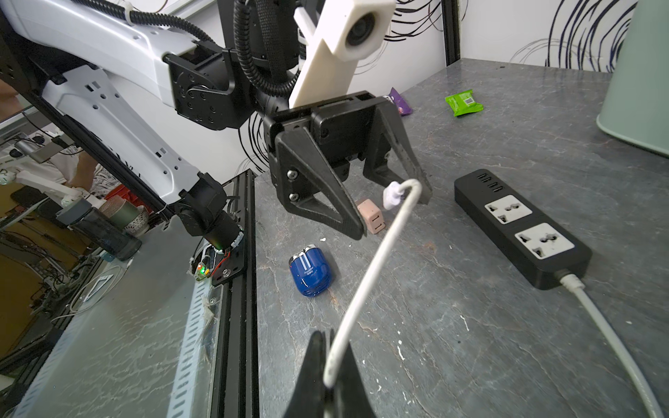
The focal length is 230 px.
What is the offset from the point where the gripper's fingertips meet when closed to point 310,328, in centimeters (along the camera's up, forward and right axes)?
(-9.8, 21.5, -2.3)

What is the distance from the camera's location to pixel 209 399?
0.970 ft

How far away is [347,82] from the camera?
18.1 centimetres

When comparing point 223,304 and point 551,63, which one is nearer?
point 223,304

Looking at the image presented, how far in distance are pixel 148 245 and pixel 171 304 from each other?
315 millimetres

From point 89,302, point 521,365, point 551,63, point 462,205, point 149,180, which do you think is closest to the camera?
point 521,365

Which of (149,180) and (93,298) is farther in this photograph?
(93,298)

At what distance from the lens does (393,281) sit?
0.307 m

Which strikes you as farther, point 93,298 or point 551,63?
point 93,298

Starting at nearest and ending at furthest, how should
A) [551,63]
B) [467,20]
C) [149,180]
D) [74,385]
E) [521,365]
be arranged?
[521,365] < [149,180] < [74,385] < [551,63] < [467,20]

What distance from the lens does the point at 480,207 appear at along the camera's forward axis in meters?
0.294

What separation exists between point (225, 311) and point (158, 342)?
0.432 feet

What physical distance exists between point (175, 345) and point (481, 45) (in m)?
0.955

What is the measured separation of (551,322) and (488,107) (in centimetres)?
40.5

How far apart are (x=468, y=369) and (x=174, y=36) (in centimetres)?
42.0

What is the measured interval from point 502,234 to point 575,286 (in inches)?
2.75

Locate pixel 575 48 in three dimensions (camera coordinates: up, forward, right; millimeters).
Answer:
(294, 462, 491)

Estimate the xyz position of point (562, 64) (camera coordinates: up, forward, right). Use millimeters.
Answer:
(282, 491, 495)

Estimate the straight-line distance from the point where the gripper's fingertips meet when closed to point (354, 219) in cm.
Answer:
6.7

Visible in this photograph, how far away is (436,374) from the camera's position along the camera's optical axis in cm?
22.6

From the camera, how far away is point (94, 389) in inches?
15.17

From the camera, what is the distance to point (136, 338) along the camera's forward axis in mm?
427

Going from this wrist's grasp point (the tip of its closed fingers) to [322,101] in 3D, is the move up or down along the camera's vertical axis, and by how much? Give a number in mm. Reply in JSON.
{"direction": "up", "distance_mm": 128}

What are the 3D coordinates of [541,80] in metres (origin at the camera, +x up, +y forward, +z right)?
(0.238, 0.465, 0.427)

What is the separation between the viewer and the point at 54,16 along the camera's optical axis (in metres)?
0.228

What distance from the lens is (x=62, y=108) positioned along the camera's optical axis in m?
0.305

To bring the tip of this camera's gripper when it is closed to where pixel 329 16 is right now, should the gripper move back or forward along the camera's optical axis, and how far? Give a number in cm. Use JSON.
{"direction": "forward", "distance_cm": 3.0}
